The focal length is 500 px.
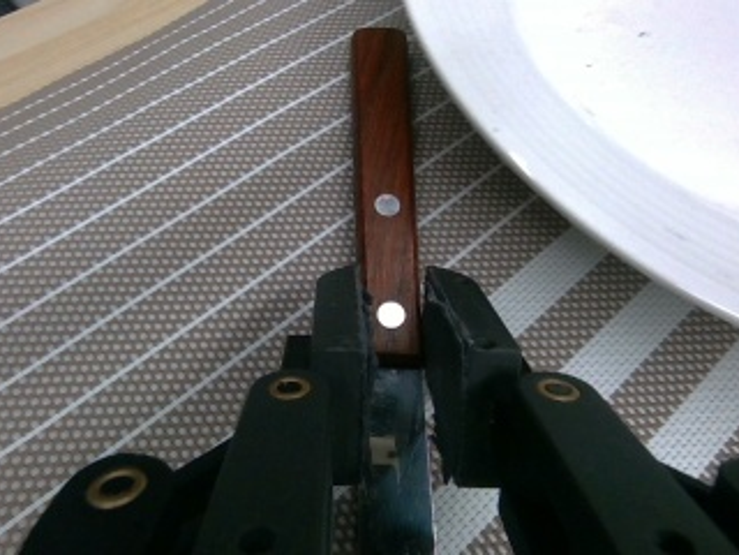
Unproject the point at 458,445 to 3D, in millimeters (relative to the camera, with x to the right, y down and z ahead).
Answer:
(14, 26, 78)

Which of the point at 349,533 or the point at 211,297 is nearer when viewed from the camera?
the point at 349,533

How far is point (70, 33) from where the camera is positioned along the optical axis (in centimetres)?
16.9

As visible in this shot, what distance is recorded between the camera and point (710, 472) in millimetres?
108

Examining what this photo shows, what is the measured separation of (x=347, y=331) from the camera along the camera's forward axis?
7.7 centimetres

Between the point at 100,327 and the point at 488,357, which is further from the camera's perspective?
the point at 100,327

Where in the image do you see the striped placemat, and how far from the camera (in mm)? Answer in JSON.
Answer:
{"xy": [93, 232], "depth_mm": 119}

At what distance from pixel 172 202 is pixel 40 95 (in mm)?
69

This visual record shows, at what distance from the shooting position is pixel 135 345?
0.356ft

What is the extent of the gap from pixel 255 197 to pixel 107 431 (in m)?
0.063

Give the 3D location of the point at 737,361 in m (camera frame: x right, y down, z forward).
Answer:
(0.085, 0.020, 0.119)

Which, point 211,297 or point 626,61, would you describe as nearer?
point 211,297

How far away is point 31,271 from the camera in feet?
0.372

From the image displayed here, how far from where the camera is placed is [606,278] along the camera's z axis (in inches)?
4.94

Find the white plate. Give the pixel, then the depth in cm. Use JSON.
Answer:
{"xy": [670, 139], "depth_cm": 13.7}

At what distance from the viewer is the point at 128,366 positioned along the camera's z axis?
4.19 inches

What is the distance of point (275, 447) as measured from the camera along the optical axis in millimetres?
59

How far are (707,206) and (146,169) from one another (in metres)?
0.129

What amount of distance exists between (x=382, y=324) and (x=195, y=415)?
4.5 cm

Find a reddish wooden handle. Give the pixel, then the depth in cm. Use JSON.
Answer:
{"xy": [384, 174], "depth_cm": 10.5}
